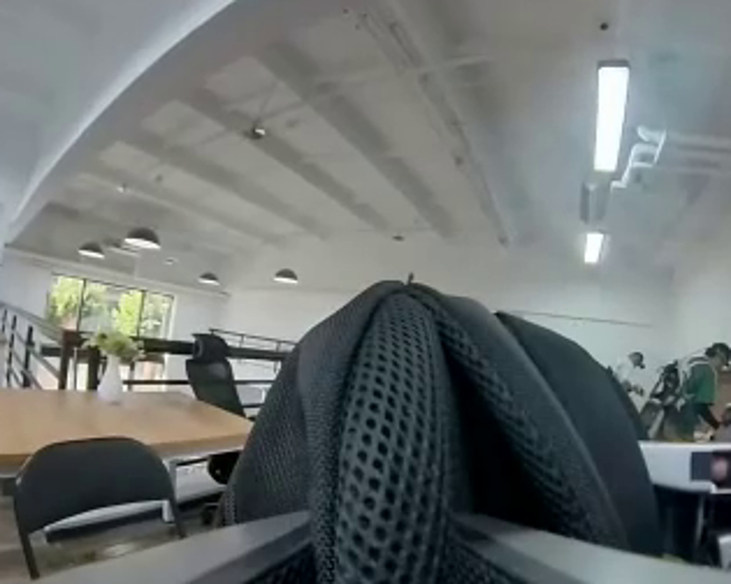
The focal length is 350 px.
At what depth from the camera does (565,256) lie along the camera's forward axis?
5.692 m

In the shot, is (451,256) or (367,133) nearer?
(367,133)

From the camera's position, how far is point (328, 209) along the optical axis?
7.047 meters

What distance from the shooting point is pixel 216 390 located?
189.1 cm

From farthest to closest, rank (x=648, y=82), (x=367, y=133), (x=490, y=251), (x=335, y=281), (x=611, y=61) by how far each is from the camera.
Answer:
(x=335, y=281) → (x=490, y=251) → (x=367, y=133) → (x=648, y=82) → (x=611, y=61)

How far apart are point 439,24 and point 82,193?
6942mm

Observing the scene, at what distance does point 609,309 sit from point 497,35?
473.5 cm

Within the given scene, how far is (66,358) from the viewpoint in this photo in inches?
53.90

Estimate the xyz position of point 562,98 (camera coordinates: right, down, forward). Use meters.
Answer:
(1.750, -1.808, 2.775)

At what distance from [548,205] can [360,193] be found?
10.324 ft

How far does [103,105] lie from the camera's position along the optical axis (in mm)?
1571

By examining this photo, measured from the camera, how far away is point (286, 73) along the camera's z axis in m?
3.162

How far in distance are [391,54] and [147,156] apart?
437.2cm

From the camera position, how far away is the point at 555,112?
2.988 m

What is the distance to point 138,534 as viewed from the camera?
1.435m

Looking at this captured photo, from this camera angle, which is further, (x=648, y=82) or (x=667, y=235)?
(x=667, y=235)

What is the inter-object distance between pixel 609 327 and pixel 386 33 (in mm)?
5391

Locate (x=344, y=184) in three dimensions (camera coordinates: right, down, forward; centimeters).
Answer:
(-36.1, -186.2, 599.0)

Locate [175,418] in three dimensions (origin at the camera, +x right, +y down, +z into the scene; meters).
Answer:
(-0.762, 0.484, 1.238)

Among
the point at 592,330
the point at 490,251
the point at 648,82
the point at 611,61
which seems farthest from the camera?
the point at 490,251

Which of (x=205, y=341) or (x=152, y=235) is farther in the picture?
(x=152, y=235)

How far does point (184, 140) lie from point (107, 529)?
5.101m

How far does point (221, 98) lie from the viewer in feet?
12.877
